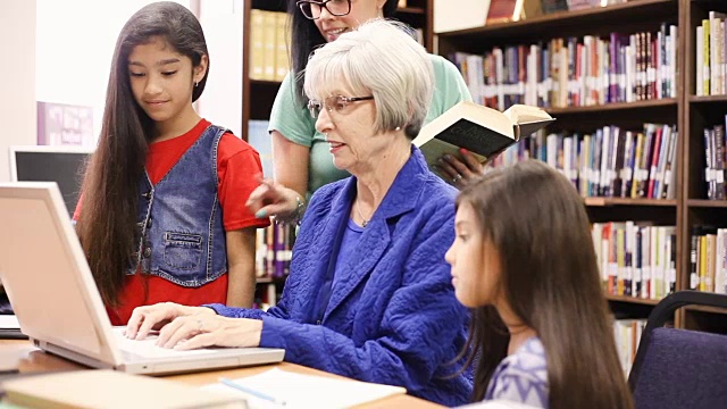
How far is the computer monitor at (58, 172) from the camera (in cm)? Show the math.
Edges: (9, 154), (90, 154)
Actual size ≈ 24.7 cm
Size in pixels = 90 - 9 = 81 px
Focal length ≈ 880 px
Distance from the camera = focal length * actual size / size in pixels = 880 * 24.7 / 81 = 268.3 cm
